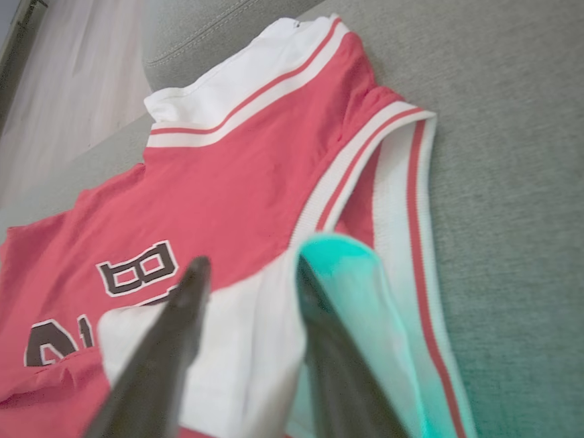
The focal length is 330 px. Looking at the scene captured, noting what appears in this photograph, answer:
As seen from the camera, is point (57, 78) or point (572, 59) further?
point (57, 78)

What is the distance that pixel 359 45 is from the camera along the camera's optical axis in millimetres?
171

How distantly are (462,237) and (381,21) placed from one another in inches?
4.95

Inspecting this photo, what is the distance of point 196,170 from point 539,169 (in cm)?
16.0

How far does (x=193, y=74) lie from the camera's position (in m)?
0.397

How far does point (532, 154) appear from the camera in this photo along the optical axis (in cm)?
12.5

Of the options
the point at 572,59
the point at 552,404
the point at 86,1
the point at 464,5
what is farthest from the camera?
the point at 86,1

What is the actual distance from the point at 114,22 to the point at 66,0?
1.013 meters

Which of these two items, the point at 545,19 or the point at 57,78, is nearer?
the point at 545,19

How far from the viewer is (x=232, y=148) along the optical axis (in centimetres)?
18.7

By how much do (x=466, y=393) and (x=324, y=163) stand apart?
9.9 cm

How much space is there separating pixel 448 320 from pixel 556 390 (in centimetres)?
3.3

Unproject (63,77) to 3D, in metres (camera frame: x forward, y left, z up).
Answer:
(1.512, 1.126, 0.707)

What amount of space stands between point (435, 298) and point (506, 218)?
0.120 feet

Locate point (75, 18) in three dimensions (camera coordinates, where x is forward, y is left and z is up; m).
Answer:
(1.726, 1.206, 1.132)

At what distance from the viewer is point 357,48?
170 mm

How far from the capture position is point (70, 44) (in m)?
1.615

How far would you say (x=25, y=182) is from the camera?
1.333 meters

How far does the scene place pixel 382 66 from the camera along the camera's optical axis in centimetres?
17.0

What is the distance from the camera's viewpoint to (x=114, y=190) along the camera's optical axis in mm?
233

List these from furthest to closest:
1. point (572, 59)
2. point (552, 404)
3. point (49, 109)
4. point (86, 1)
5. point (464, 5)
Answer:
1. point (86, 1)
2. point (49, 109)
3. point (464, 5)
4. point (572, 59)
5. point (552, 404)

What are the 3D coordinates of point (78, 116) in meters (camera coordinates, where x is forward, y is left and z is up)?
(1.263, 0.872, 0.426)

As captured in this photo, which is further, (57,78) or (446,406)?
(57,78)
